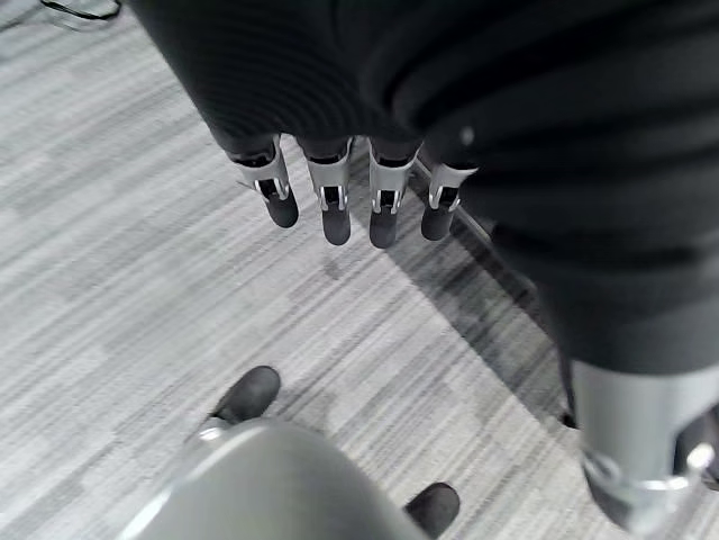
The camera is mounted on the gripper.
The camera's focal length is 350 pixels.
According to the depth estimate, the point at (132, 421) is 527 mm from the camera.
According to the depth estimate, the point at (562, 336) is 73 mm from the camera.
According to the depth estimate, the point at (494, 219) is 69 mm from the camera.
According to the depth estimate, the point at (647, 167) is 48 mm from the camera.
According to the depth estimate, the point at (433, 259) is 689 mm from the camera.
